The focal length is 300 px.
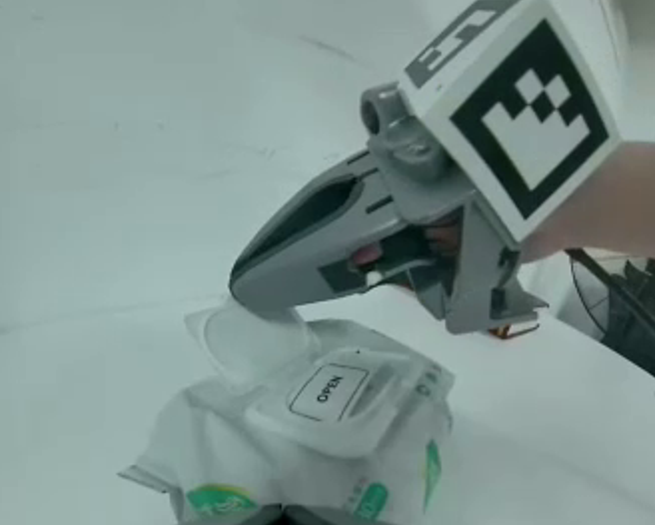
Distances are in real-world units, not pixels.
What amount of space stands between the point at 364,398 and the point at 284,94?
0.34 m

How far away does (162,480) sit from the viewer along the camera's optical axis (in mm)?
88

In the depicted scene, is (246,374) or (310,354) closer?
(246,374)

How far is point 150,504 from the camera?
0.10 metres

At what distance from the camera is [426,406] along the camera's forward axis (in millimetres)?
145

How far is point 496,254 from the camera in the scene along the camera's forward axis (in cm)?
12.8

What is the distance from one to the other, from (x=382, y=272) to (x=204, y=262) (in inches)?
9.93

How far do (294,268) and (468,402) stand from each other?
0.21m

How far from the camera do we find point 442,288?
0.540ft

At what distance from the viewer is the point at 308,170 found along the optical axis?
0.39 metres

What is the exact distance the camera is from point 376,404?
135 mm

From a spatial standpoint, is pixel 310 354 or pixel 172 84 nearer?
pixel 310 354

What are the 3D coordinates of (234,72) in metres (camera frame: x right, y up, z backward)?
(-0.088, 0.203, -0.301)

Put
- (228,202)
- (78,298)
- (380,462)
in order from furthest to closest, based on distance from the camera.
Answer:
1. (228,202)
2. (78,298)
3. (380,462)

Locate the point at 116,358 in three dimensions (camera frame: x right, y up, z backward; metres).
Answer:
(-0.172, -0.070, -0.201)

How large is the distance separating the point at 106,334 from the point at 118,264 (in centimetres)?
7.7

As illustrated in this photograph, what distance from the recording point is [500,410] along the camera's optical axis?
23.4 cm

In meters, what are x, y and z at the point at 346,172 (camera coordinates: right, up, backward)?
(0.011, 0.051, -0.179)

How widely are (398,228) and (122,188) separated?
268 millimetres

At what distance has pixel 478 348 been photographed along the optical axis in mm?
344

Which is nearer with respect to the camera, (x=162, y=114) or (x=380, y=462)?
(x=380, y=462)

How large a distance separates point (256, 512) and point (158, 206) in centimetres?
29.5

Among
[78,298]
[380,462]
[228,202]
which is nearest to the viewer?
[380,462]
